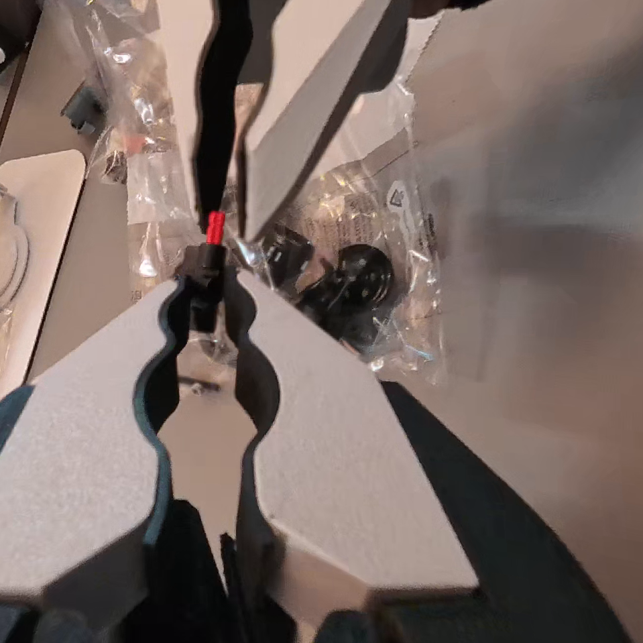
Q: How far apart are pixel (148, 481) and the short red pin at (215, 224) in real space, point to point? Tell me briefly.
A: 8.7 cm or so.
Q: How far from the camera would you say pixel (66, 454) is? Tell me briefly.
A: About 7.3 cm.
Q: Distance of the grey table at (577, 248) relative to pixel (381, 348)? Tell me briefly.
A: Straight line: 8.6 cm.
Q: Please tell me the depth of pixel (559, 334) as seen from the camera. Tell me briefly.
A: 23.6 cm or so.
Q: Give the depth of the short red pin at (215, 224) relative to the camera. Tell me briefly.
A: I'd estimate 14.4 cm.
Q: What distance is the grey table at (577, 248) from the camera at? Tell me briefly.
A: Around 24.2 cm.
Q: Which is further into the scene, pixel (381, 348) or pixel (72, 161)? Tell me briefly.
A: Pixel (72, 161) is farther.
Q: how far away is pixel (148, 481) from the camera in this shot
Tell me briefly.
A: Estimated at 7.2 cm.
